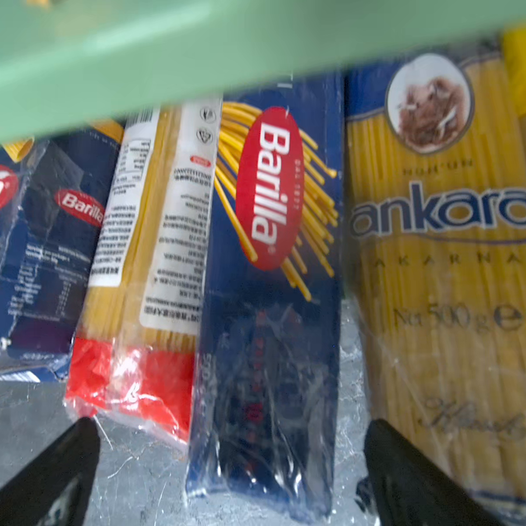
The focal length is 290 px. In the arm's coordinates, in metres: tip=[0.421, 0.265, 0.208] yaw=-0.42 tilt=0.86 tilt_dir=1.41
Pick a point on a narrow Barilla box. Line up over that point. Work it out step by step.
Narrow Barilla box: at (268, 319)
Where the gripper would land: (249, 420)
Error right in the picture ≈ 0.009 m
Error up in the picture ≈ 0.038 m
Picture right, in the arm's axes = (cos(yaw), sin(yaw)) = (cos(-0.42), sin(-0.42)) = (0.913, -0.408)
Picture up, in the arm's axes = (-sin(yaw), cos(yaw)) = (0.408, 0.913)
Move = error right × picture right + error up × picture up = 0.009 × (0.913, -0.408) + 0.038 × (0.408, 0.913) = (0.024, 0.031) m
Target = tip + move = (0.421, 0.265) + (0.024, 0.031) = (0.445, 0.296) m
Length of the move = √(0.024² + 0.031²) = 0.039 m
Lined up to begin with (within 0.02 m)? 0.039 ≥ 0.02, so no
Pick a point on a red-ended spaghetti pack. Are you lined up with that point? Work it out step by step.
Red-ended spaghetti pack: at (131, 382)
Where the gripper would land: (249, 420)
Error right in the picture ≈ -0.063 m
Error up in the picture ≈ 0.014 m
Picture right, in the arm's axes = (cos(yaw), sin(yaw)) = (cos(-0.42), sin(-0.42)) = (0.913, -0.408)
Picture up, in the arm's axes = (-sin(yaw), cos(yaw)) = (0.408, 0.913)
Move = error right × picture right + error up × picture up = -0.063 × (0.913, -0.408) + 0.014 × (0.408, 0.913) = (-0.052, 0.038) m
Target = tip + move = (0.421, 0.265) + (-0.052, 0.038) = (0.369, 0.303) m
Length of the move = √((-0.052)² + 0.038²) = 0.064 m
Lined up (within 0.02 m)? 0.064 ≥ 0.02, so no
